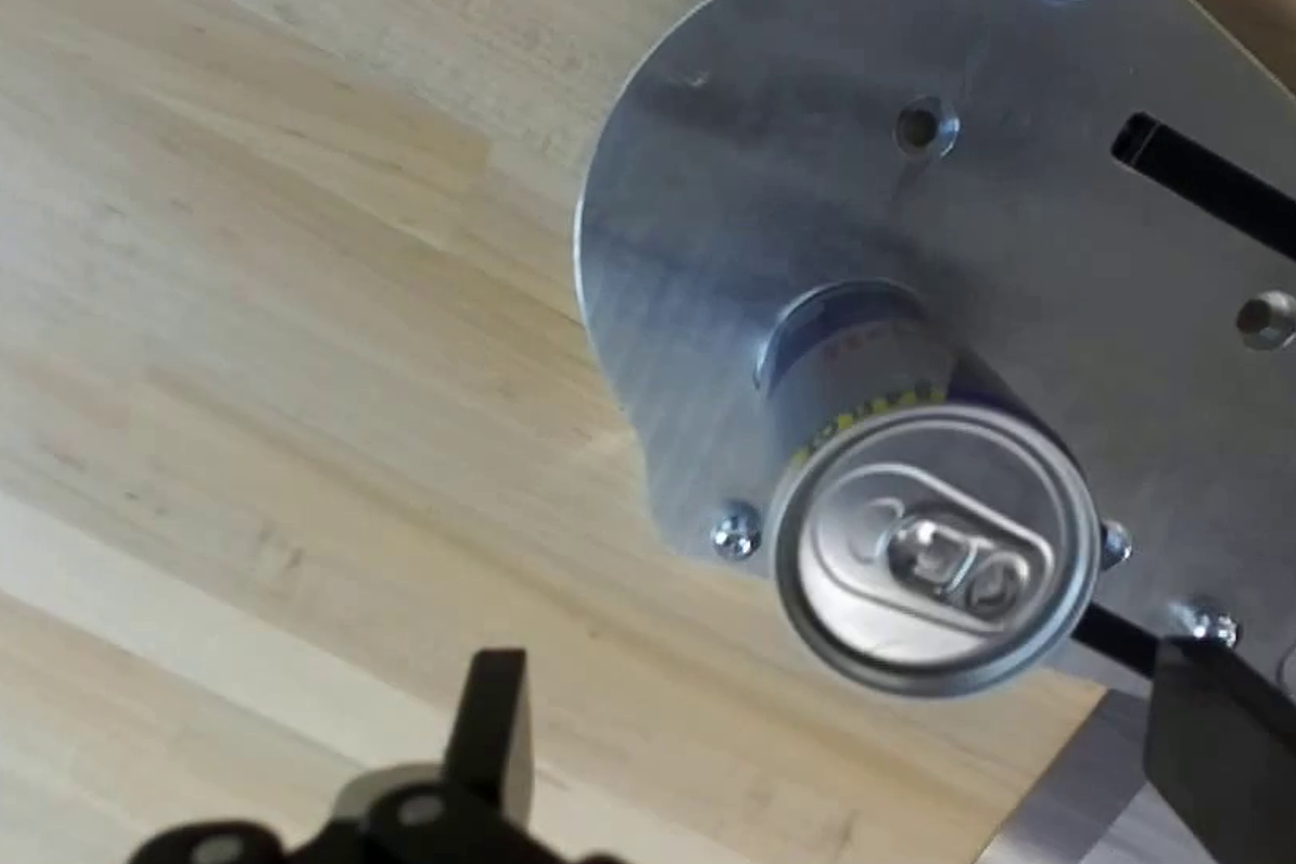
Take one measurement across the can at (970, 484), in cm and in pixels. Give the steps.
Real size ≈ 5.3 cm
Endpoints: (775, 497), (1083, 478)
Apparent size = √((1083 − 775)² + (497 − 478)²) = 309 px
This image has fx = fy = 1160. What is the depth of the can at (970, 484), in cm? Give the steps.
Depth = focal length × real size ÷ apparent size = 1160 × 5.3 ÷ 309 = 19.9 cm
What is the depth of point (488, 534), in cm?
36.2
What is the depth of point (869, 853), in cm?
38.8
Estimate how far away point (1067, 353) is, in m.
0.31
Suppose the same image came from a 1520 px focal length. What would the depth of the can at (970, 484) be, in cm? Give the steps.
Depth = focal length × real size ÷ apparent size = 1520 × 5.3 ÷ 309 = 26.1 cm
